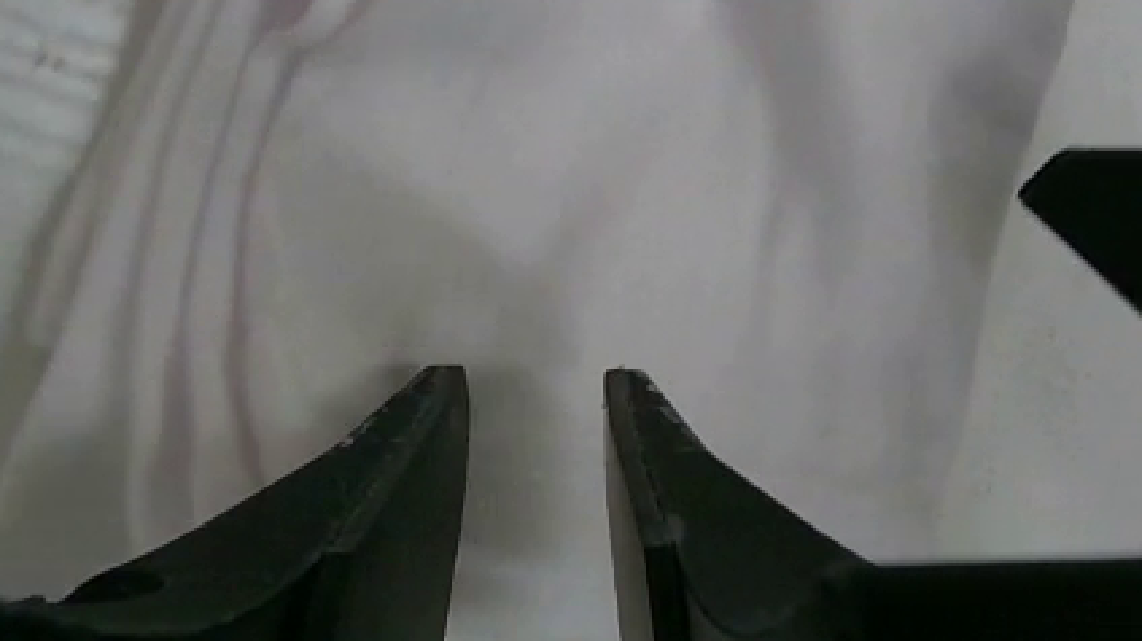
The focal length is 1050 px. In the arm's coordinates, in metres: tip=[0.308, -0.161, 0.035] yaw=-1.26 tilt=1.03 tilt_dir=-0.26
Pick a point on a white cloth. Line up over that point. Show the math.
White cloth: at (572, 57)
Going straight down, the gripper lands at: (437, 374)
Gap right in the image ≈ 0.025 m
Gap up in the image ≈ 0.051 m
Image right, in the arm's axes = (cos(yaw), sin(yaw)) = (cos(-1.26), sin(-1.26)) = (0.306, -0.952)
Image up, in the arm's axes = (-sin(yaw), cos(yaw)) = (0.952, 0.306)
Move = gap right * image right + gap up * image up = 0.025 * (0.306, -0.952) + 0.051 * (0.952, 0.306) = (0.056, -0.008) m
Target = tip + move = (0.308, -0.161) + (0.056, -0.008) = (0.364, -0.169) m
Distance to move = sqrt(0.056^2 + (-0.008)^2) = 0.057 m
Lined up before moving (within 0.02 m)? 0.057 >= 0.02, so no
